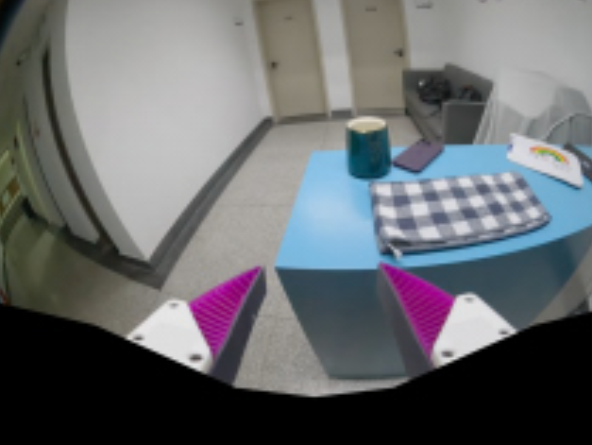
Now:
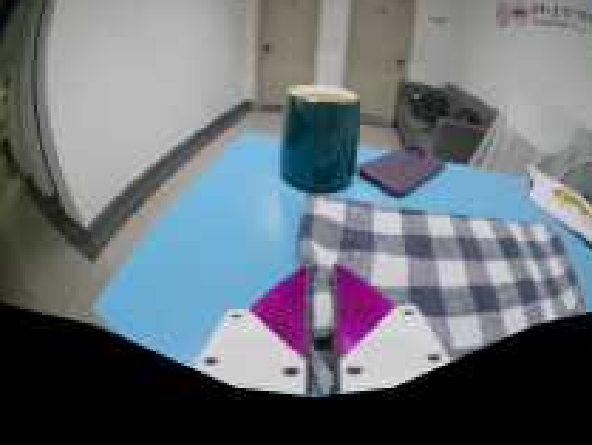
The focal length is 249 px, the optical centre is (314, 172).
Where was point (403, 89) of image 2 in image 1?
[408, 78]
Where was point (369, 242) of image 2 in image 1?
[406, 200]
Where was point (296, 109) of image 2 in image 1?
[354, 136]
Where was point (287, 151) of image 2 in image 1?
[352, 160]
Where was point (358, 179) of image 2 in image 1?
[393, 168]
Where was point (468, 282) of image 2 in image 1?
[459, 207]
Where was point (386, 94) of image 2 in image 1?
[393, 86]
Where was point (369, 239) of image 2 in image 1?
[406, 198]
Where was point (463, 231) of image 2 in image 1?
[453, 184]
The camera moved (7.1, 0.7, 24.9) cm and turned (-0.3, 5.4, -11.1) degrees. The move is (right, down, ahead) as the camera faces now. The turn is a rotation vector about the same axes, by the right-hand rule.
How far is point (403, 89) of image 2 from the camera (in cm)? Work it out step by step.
In image 1: (408, 78)
Lens distortion: too large to triangulate
Depth ≈ 304.4 cm
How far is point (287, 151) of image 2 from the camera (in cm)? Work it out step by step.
In image 1: (352, 160)
Lens distortion: small
Corrected for the turn = (352, 160) rotated by (0.3, -5.4, 11.1) degrees = (330, 164)
Shift in x = 330 − 287 = 43 px
Pixels from centre = 330 − 314 = 16 px
Depth = (focal length × move right − pixels from centre × move ahead) ÷ shift = (249 × 7.1 − 16 × 24.9) ÷ 43 = (1767.9 − 398.4) ÷ 43 = 1369.5 ÷ 43 = 31.8 cm
